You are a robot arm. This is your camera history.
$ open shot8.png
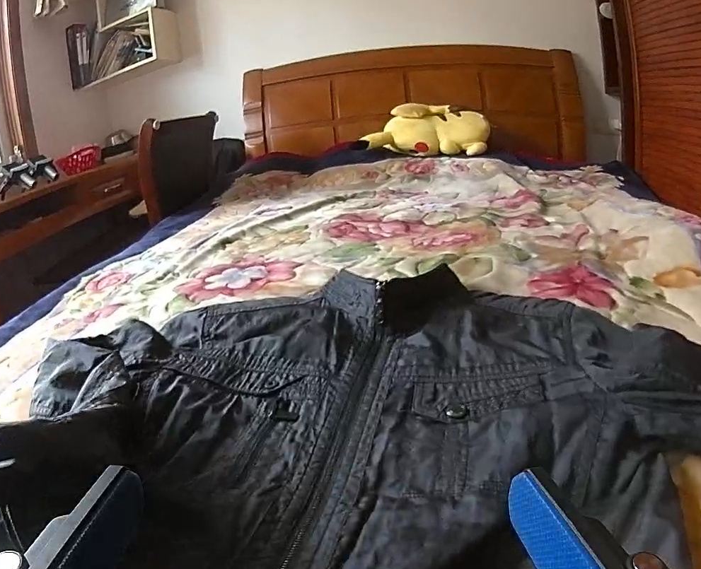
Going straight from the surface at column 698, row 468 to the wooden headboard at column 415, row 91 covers 1.8 m.
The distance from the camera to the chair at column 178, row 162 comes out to 1.4 m.
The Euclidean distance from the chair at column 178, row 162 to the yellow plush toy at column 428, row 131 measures 0.9 m.
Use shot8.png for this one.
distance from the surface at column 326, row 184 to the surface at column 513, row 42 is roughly 1.1 m
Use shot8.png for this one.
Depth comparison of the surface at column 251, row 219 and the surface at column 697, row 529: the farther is the surface at column 251, row 219.
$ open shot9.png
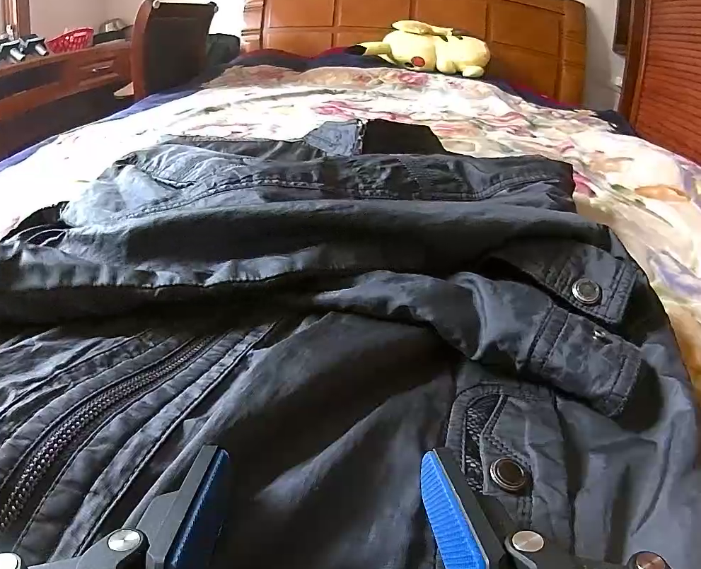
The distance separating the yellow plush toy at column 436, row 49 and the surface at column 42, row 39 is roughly 1.6 m.
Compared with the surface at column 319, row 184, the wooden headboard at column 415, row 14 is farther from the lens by 1.3 m.
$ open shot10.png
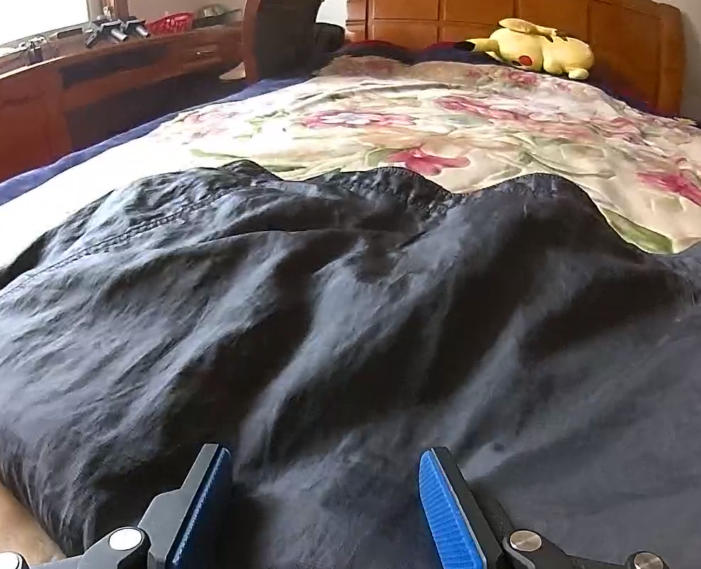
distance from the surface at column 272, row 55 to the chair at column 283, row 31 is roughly 0.1 m
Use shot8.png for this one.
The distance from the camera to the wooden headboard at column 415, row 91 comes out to 1.7 m.
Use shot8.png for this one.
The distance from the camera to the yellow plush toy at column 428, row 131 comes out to 1.6 m.
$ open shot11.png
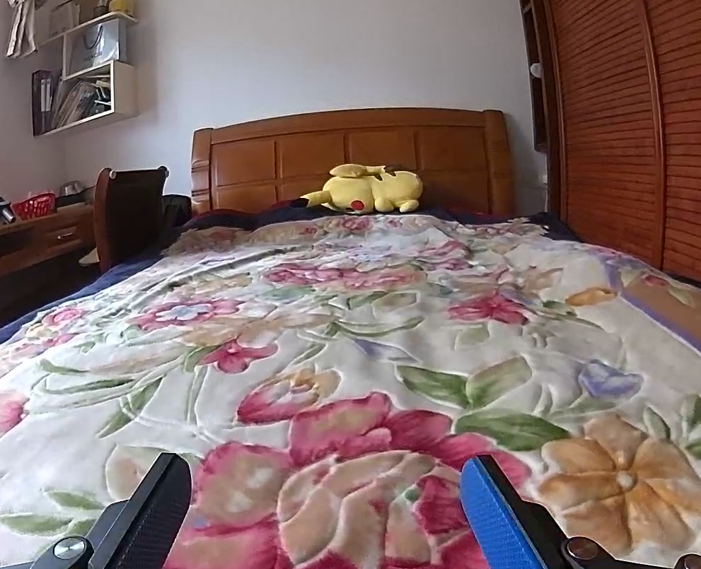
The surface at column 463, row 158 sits 1.9 m from the camera.
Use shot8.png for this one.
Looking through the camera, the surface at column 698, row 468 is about 0.2 m away.
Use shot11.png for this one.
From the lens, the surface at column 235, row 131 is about 2.0 m away.
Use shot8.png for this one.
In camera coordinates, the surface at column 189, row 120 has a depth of 1.4 m.
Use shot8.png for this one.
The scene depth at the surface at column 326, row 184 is 1.4 m.
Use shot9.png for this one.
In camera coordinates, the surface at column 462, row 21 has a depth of 1.6 m.
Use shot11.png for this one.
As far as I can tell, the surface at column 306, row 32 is 1.9 m from the camera.
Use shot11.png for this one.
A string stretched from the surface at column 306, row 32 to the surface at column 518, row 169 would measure 1.2 m.
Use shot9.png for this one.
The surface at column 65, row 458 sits 0.1 m from the camera.
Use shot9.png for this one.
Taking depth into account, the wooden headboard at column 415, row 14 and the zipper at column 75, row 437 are 1.9 m apart.
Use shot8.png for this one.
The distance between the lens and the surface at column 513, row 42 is 1.6 m.
